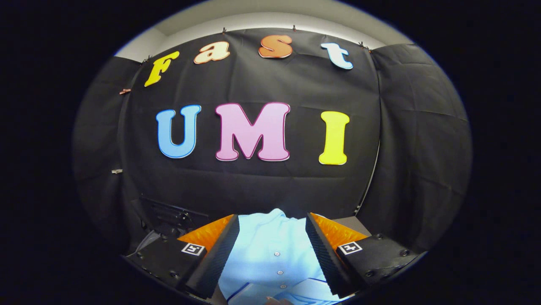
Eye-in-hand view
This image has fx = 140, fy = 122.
Quick one: depth of the point at <198, 108>?
[A] 109.7 centimeters
[B] 55.7 centimeters
[B]
i need the depth for the point at <188, 146>
[A] 57.7 centimeters
[B] 201.6 centimeters
[C] 107.9 centimeters
[D] 376.8 centimeters
[A]
How much distance separates the camera from the point at <263, 140>?
[A] 58.3 centimeters
[B] 125.7 centimeters
[A]
Find the depth of the point at <365, 131>.
[A] 59.2 centimeters
[B] 103.4 centimeters
[C] 33.9 centimeters
[D] 19.4 centimeters
[A]
What's the 3D distance the point at <372, 134> to the point at <263, 140>?
[A] 91.2 centimeters
[B] 58.6 centimeters
[B]
